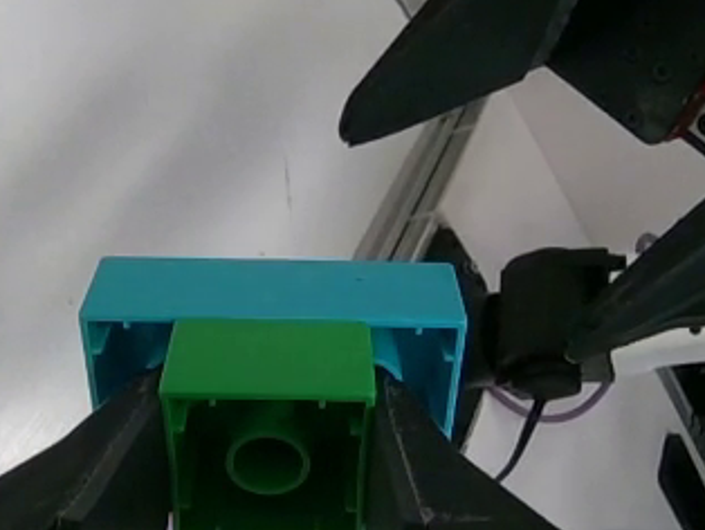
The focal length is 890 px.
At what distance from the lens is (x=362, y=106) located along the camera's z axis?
0.206m

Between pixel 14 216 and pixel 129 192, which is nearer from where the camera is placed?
pixel 14 216

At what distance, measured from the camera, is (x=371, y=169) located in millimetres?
637

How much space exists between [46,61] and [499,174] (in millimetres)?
441

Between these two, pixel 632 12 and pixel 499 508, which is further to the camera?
pixel 632 12

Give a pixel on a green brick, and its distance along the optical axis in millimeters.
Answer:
[268, 457], 140 millimeters

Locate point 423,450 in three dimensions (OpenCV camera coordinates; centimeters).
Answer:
(0.9, 2.3, 10.8)

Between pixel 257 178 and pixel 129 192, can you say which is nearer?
pixel 129 192

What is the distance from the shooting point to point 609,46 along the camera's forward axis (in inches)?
9.29

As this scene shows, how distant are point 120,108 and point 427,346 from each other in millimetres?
349

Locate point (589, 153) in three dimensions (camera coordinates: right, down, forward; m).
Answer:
(0.214, -0.100, 0.821)

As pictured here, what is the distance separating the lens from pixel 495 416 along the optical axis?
2.296 ft

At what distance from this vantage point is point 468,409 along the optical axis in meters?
0.672

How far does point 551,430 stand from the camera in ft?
2.521

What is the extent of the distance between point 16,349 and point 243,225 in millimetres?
171

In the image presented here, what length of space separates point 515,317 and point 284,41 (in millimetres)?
234

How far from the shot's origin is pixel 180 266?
0.512 ft

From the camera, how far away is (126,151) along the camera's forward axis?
46.1 cm
